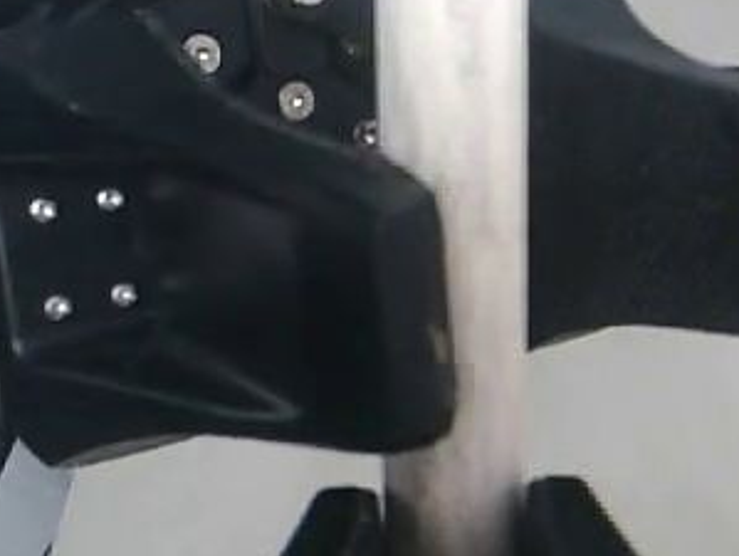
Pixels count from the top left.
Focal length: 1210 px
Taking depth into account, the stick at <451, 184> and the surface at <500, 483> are 0.03 m apart.
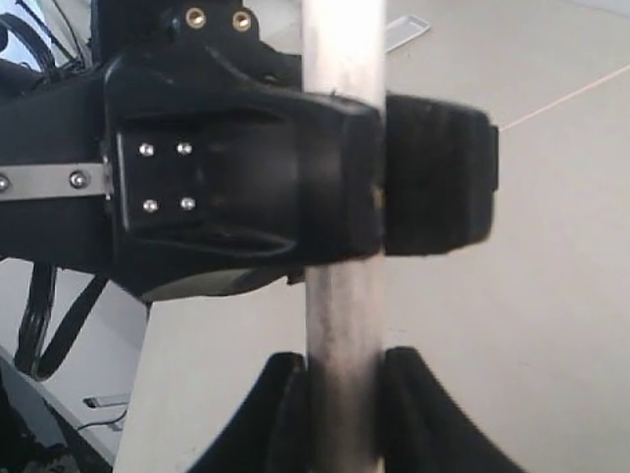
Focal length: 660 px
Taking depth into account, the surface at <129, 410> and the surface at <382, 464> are 0.58 m apart.
